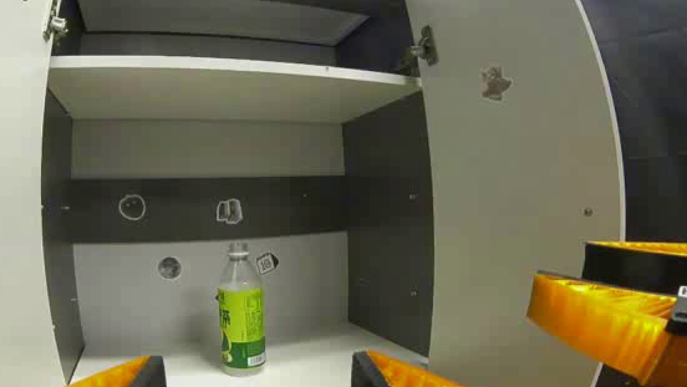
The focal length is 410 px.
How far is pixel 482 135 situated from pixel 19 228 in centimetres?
47.7

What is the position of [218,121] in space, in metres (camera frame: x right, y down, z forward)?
(-0.214, -0.143, 0.654)

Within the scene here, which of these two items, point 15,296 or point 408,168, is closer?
point 15,296

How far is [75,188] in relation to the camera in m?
0.534

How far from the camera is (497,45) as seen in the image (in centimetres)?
39.9

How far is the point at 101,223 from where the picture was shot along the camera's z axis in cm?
55.4

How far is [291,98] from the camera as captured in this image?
566mm

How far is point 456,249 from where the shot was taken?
490 mm

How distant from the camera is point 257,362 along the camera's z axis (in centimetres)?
51.5

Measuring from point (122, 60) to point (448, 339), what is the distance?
559 mm

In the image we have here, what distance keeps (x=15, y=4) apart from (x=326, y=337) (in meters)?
0.714

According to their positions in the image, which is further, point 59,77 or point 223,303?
point 223,303

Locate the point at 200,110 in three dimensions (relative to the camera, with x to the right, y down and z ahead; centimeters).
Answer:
(-21.9, -14.8, 57.7)

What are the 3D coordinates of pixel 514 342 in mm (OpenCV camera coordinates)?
(203, 190, 397)

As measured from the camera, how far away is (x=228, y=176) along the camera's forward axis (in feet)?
2.158

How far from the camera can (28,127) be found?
25.9 cm

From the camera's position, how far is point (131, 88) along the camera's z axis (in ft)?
1.433

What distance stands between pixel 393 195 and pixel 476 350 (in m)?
0.294

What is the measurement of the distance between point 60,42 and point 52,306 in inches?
14.44

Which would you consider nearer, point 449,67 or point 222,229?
point 449,67

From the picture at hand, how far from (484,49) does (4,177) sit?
0.494 metres

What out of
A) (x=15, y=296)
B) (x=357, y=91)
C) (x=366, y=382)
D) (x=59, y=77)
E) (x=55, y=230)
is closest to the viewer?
(x=366, y=382)

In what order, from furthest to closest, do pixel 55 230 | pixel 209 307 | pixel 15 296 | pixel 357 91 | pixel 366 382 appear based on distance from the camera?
pixel 209 307
pixel 357 91
pixel 55 230
pixel 15 296
pixel 366 382
